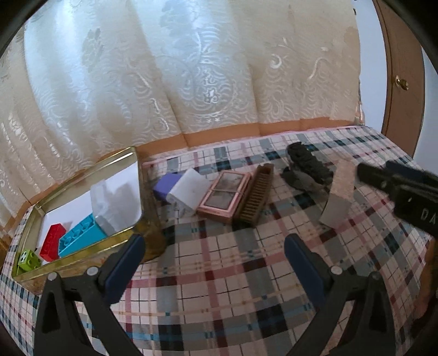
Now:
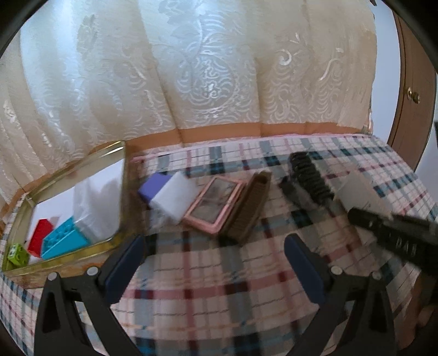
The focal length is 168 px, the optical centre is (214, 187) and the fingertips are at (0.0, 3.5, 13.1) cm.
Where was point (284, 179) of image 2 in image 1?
[285, 169]
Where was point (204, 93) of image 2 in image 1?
[205, 99]
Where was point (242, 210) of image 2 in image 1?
[250, 197]
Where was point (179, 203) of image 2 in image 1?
[193, 195]
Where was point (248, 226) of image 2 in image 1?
[258, 210]
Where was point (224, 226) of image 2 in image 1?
[236, 212]
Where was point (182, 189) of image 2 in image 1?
[194, 183]
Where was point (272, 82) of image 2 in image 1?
[266, 85]
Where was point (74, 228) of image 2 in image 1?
[94, 223]
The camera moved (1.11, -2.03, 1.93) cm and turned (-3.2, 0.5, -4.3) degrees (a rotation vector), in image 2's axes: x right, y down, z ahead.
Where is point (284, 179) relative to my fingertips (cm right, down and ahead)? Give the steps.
Match in image 1: (285, 169)
Lens distortion: too large to triangulate
Depth ~ 19.3 cm
Right of the camera ~ 8.7 cm
Down from the camera ~ -0.9 cm
Offset = (right, down, depth) - fingertips = (8.7, -0.9, 19.3) - (0.0, 3.5, 13.1) = (8.7, -4.4, 6.2) cm
Between the fingers? no
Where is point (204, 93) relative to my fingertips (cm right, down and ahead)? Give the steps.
Match in image 1: (205, 99)
Lens distortion: too large to triangulate
Depth ~ 23.4 cm
Right of the camera ~ -1.6 cm
Down from the camera ~ -14.7 cm
Offset = (right, down, depth) - fingertips = (-1.6, -14.7, 23.4) - (0.0, 3.5, 13.1) = (-1.6, -18.2, 10.3) cm
Between the fingers? no
